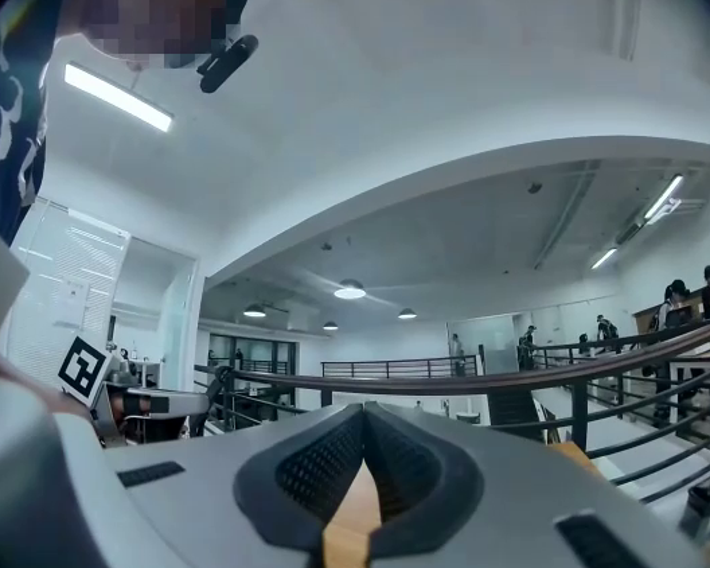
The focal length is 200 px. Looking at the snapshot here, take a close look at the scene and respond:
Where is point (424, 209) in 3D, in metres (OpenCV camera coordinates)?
(1.180, -1.306, 3.341)

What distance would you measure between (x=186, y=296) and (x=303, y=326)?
3.83 metres

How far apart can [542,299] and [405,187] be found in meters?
6.00

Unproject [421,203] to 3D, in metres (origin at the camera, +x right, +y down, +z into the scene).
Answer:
(1.094, -1.351, 3.222)

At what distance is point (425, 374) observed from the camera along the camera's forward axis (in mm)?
5943

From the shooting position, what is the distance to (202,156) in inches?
90.80

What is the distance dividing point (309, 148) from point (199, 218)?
1.93 metres

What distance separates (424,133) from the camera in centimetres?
122.8

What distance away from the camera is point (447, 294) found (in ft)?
19.38

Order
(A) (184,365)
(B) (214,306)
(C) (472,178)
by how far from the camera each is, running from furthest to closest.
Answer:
(B) (214,306)
(A) (184,365)
(C) (472,178)

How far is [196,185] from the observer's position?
8.736 ft

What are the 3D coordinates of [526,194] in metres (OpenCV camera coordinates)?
(2.856, -1.588, 2.697)

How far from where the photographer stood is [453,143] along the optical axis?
3.511ft

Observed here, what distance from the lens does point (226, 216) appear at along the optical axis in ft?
9.39

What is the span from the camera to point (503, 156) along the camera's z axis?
934mm

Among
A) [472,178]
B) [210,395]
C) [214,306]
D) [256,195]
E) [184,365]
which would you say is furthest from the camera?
[214,306]

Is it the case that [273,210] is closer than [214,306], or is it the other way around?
[273,210]

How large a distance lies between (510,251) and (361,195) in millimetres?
4684

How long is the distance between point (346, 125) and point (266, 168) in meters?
1.33

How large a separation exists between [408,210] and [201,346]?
590.8cm

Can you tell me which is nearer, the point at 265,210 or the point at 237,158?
the point at 265,210

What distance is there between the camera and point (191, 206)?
2.50 metres

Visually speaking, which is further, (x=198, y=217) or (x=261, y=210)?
(x=198, y=217)
